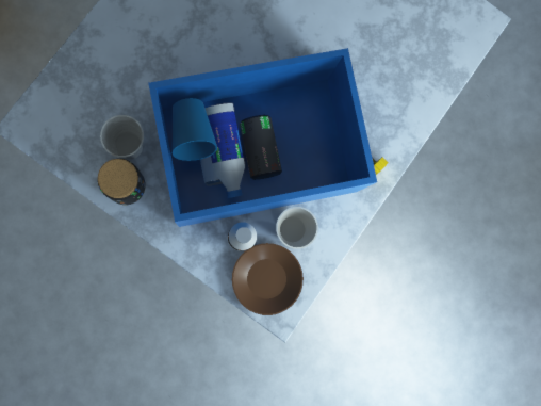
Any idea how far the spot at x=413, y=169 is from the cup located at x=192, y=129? roughly 1.36 meters
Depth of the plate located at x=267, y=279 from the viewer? roughly 1.33 meters
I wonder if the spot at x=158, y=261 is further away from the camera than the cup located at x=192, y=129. yes
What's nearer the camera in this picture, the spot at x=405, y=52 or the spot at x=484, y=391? the spot at x=405, y=52
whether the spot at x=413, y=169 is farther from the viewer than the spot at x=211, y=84 yes
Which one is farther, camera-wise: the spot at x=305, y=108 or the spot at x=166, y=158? the spot at x=305, y=108
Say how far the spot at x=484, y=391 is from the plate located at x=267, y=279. roughly 1.35 meters
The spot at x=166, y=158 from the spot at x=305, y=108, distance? roughly 0.35 meters
